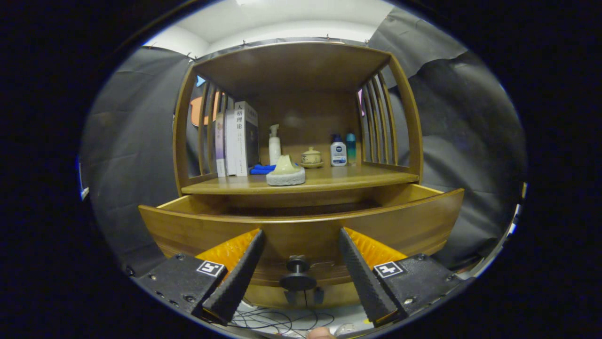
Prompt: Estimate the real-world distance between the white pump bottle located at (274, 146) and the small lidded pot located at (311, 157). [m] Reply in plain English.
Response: Roughly 0.148 meters in a straight line.

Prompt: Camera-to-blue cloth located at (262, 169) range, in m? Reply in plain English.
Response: Somewhere near 0.457 meters.

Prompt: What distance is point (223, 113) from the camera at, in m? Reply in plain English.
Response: 0.405 meters from the camera.

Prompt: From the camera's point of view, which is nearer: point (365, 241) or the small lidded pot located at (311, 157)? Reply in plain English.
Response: It's point (365, 241).

